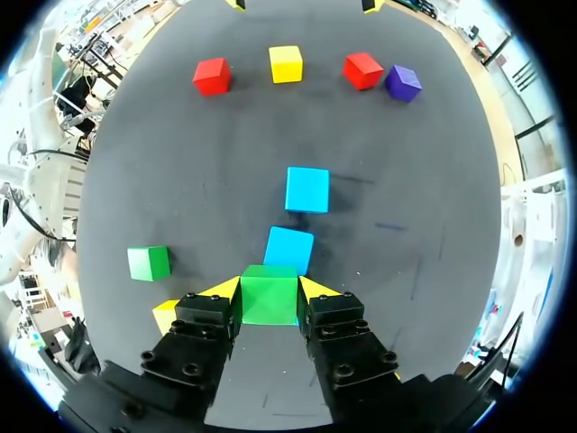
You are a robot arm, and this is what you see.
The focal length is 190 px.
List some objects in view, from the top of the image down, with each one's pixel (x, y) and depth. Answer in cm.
- yellow cube: [286, 61]; 14.1 cm
- red cube: [363, 72]; 13.6 cm
- red cube: [212, 77]; 14.5 cm
- purple cube: [402, 84]; 13.4 cm
- blue cube: [307, 188]; 12.9 cm
- blue cube: [284, 246]; 12.7 cm

